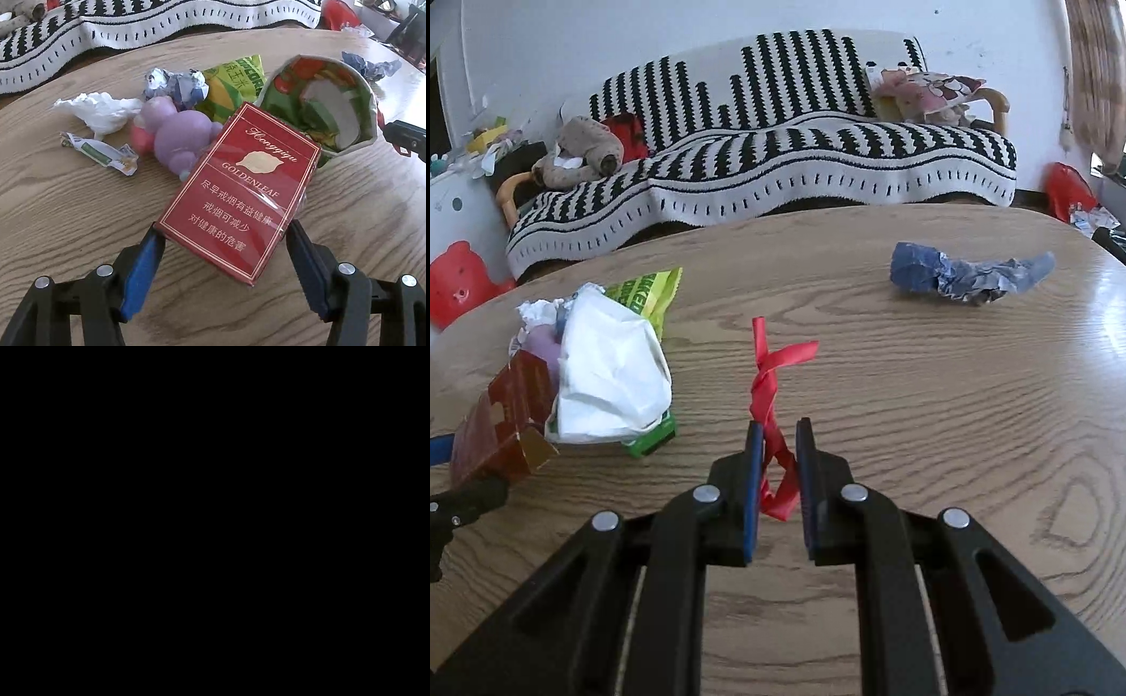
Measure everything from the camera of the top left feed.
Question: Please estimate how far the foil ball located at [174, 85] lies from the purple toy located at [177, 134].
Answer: ~0.057 m

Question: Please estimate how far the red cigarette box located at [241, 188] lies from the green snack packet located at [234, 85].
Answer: ~0.110 m

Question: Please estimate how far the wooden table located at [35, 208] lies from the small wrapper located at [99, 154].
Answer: ~0.082 m

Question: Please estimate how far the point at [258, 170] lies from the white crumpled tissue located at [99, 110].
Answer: ~0.159 m

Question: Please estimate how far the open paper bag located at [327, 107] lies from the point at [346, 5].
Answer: ~2.451 m

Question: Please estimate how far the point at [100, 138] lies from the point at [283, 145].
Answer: ~0.165 m

